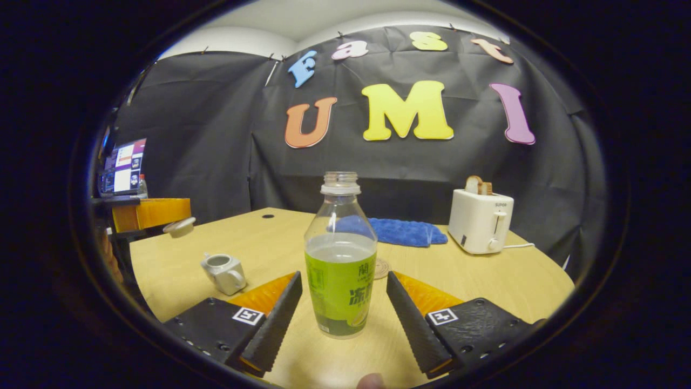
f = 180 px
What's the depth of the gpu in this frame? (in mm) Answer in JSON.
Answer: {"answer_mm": null}
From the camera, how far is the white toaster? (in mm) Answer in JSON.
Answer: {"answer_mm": 318}
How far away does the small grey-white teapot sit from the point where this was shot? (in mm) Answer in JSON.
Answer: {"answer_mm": 191}
